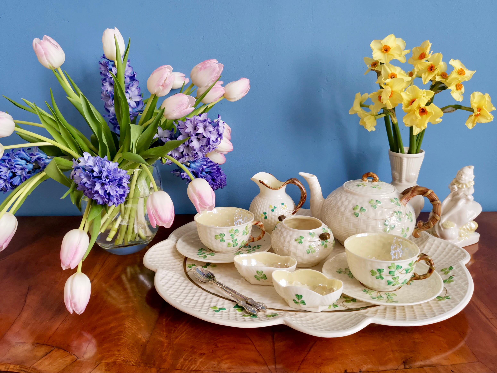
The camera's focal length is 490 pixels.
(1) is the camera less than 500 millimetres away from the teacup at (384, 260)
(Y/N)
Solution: N
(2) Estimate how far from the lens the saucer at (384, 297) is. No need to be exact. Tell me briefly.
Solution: 632 millimetres, roughly.
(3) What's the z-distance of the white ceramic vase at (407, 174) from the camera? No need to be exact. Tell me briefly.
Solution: The camera is 812 millimetres from the white ceramic vase at (407, 174).
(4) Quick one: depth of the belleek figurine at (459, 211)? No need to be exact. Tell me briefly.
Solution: Its depth is about 776 millimetres.
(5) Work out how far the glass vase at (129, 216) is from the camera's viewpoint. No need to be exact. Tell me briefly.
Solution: Roughly 738 millimetres.
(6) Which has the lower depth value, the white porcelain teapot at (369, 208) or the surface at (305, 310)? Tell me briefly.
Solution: Pretty sure it's the surface at (305, 310).
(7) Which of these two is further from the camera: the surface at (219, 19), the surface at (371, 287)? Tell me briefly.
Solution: That's the surface at (219, 19).
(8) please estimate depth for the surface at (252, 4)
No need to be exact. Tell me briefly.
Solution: I'd say 816 millimetres.
